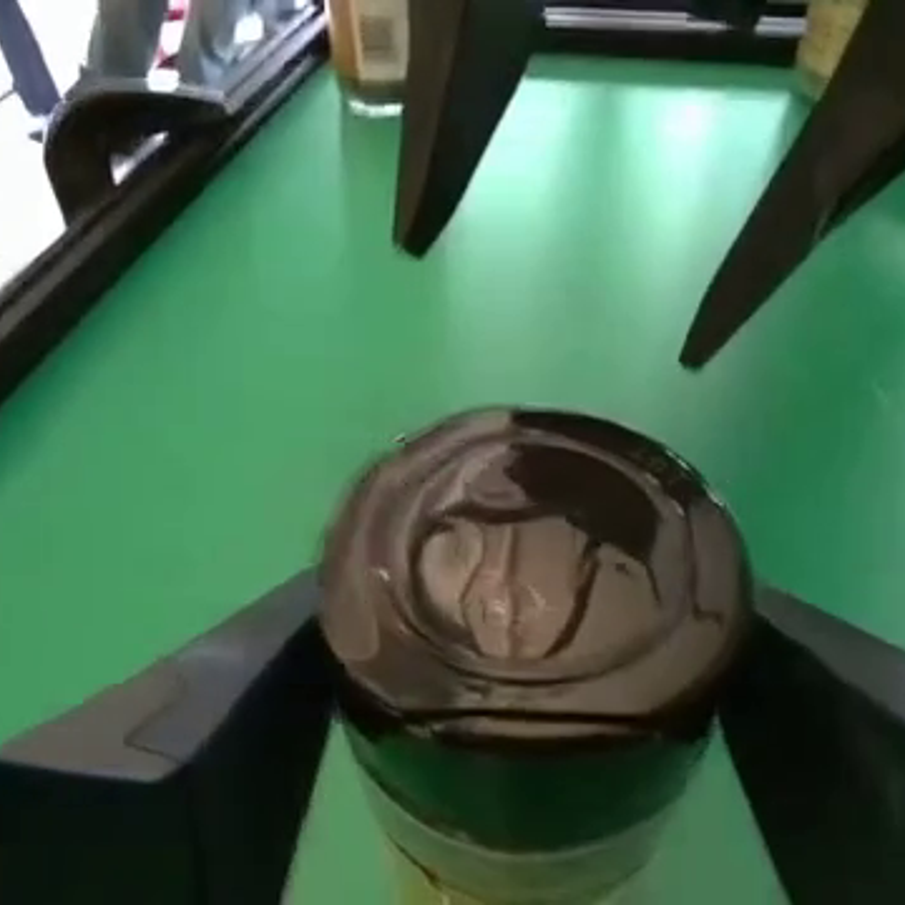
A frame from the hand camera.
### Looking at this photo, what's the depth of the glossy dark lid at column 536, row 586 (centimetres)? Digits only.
8.3

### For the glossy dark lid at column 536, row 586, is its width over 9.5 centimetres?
No.

